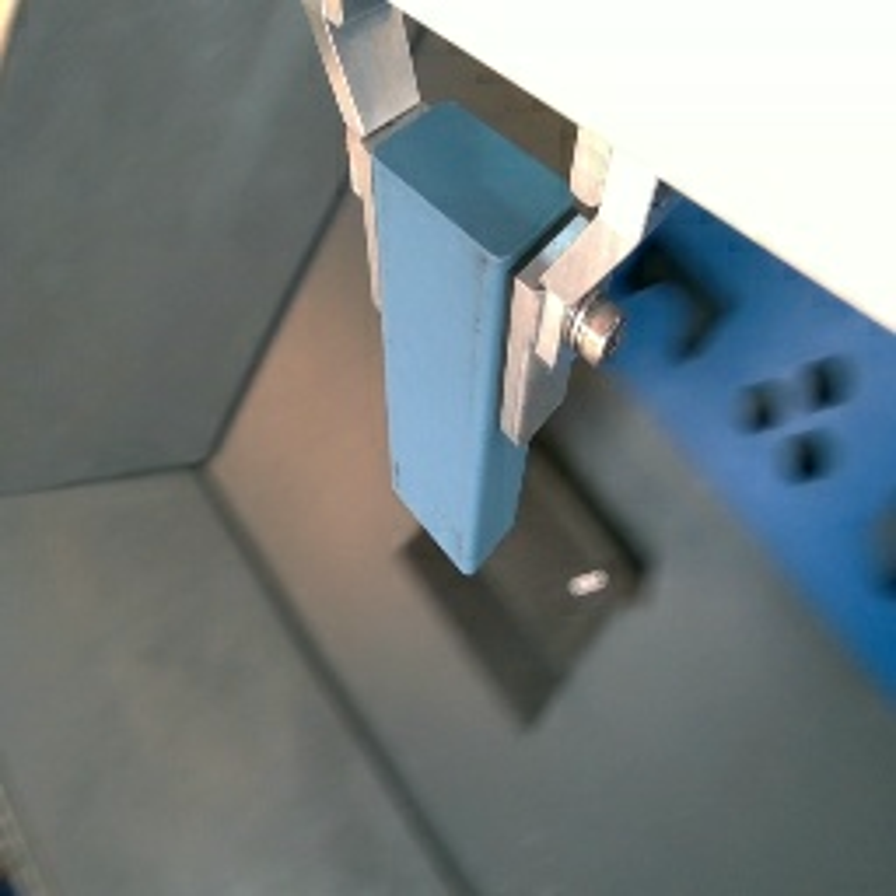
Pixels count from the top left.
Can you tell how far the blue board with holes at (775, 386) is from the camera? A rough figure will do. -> 10 inches
